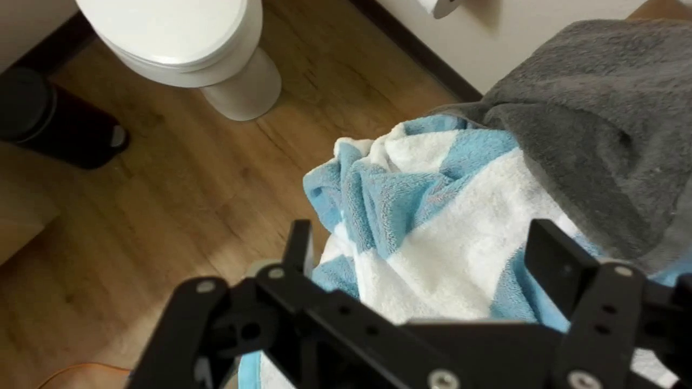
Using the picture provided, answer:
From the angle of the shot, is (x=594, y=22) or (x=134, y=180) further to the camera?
(x=134, y=180)

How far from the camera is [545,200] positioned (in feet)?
1.09

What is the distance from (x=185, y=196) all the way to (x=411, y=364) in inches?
49.14

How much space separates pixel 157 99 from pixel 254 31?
60.8 centimetres

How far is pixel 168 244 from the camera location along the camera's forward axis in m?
1.18

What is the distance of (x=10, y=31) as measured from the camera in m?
1.20

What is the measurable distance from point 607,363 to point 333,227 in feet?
1.24

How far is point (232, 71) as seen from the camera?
2.839 feet

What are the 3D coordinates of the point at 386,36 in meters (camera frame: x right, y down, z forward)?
(0.118, -0.499, 1.242)

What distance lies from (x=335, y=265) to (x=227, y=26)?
0.60 meters

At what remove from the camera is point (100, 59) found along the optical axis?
1.35 metres

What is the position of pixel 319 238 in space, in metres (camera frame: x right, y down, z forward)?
(-0.084, 0.123, 1.133)

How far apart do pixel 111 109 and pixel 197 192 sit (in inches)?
17.04

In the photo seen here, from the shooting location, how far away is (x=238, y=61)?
860 millimetres

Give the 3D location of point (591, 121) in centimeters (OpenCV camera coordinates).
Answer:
(18.9, -5.8, 30.9)

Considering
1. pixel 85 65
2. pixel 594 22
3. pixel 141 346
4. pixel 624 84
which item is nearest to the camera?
pixel 624 84

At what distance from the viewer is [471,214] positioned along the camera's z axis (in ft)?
1.14

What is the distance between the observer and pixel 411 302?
0.35 meters

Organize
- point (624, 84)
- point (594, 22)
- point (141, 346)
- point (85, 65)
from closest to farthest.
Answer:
1. point (624, 84)
2. point (594, 22)
3. point (141, 346)
4. point (85, 65)

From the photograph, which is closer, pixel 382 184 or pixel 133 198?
pixel 382 184

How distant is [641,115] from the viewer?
270mm

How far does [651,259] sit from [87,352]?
1360 mm

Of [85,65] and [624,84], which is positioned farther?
[85,65]
